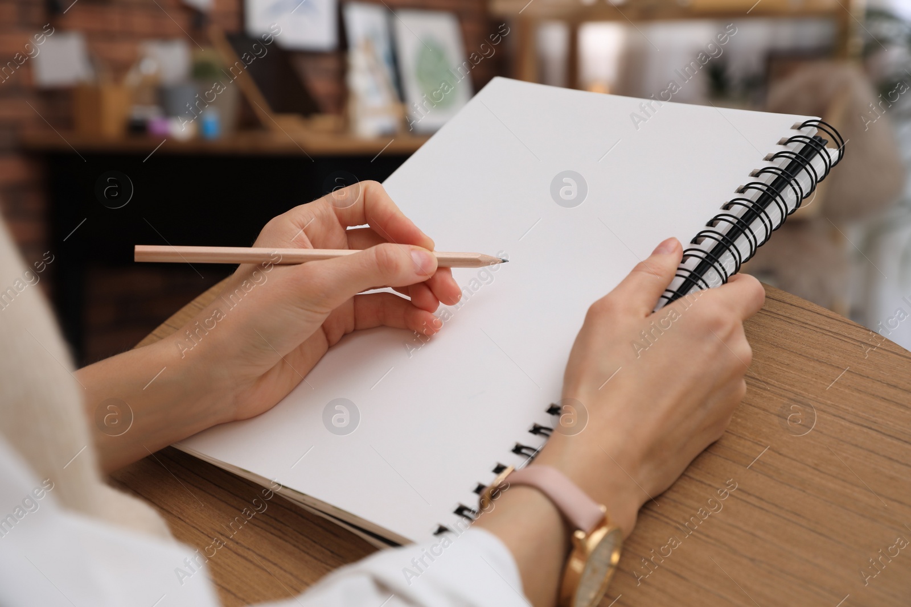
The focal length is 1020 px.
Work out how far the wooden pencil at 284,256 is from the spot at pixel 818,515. 25.7 centimetres.
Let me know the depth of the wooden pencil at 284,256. 47.4 centimetres.
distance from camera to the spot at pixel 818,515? 40.8 centimetres.
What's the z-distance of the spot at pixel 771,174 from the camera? 46.0 centimetres.
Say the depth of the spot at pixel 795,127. 47.0 centimetres.
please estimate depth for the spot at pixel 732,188 46.5 centimetres.
